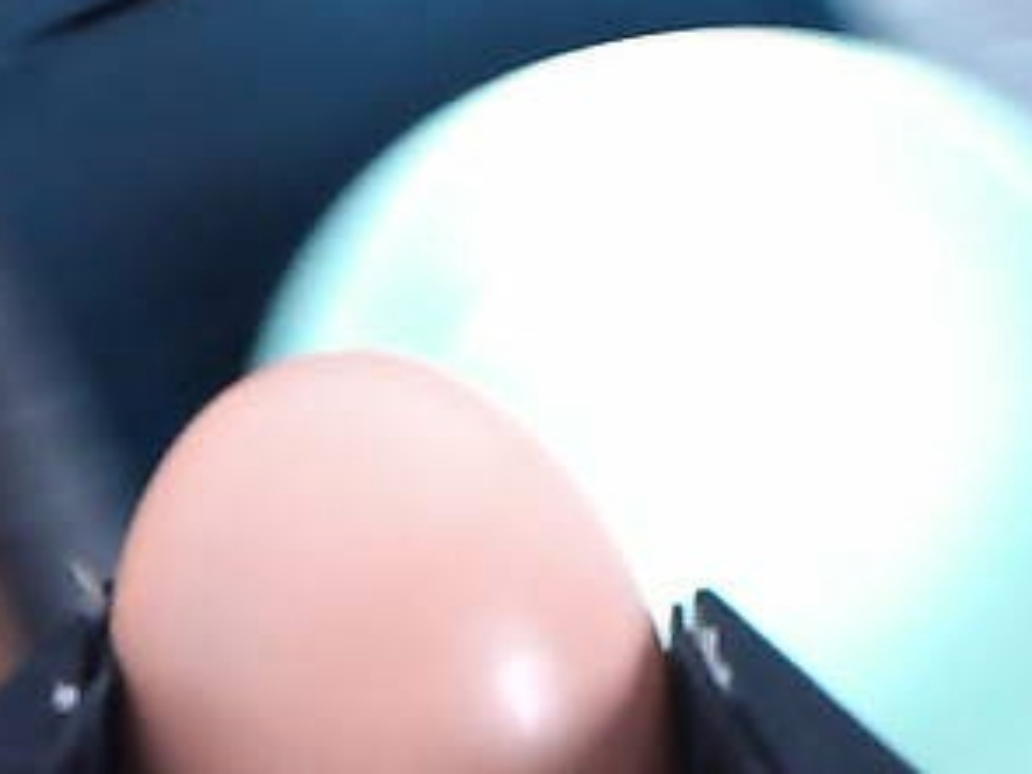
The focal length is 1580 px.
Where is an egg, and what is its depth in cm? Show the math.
Position in the image: (404, 719)
Edges: (135, 754), (665, 715)
Apparent size = sqrt((665 - 135)^2 + (754 - 715)^2) = 531 px
True size: about 3.7 cm
Depth = focal length * true size / apparent size = 1580 * 3.7 / 531 = 11.0 cm
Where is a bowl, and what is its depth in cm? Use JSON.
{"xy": [893, 446], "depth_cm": 26.9}
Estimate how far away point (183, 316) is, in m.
0.28
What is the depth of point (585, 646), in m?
0.11
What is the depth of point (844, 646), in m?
0.26
